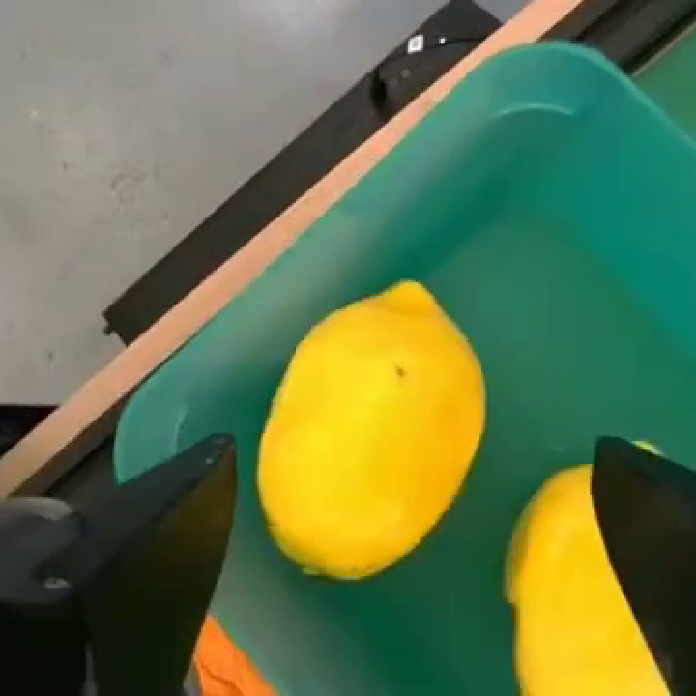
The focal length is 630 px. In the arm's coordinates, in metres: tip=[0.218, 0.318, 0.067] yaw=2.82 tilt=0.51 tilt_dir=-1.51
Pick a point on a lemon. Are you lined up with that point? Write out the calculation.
Lemon: at (372, 434)
Spot straight below the gripper: (437, 458)
Offset right in the image ≈ -0.012 m
Offset up in the image ≈ 0.005 m
Image right, in the arm's axes = (cos(yaw), sin(yaw)) = (cos(2.82), sin(2.82)) = (-0.949, 0.316)
Image up, in the arm's axes = (-sin(yaw), cos(yaw)) = (-0.316, -0.949)
Move = offset right × image right + offset up × image up = -0.012 × (-0.949, 0.316) + 0.005 × (-0.316, -0.949) = (0.010, -0.009) m
Target = tip + move = (0.218, 0.318) + (0.010, -0.009) = (0.228, 0.309) m
Length of the move = √(0.010² + (-0.009)²) = 0.013 m
Lined up (within 0.02 m)? 0.013 < 0.02, so yes
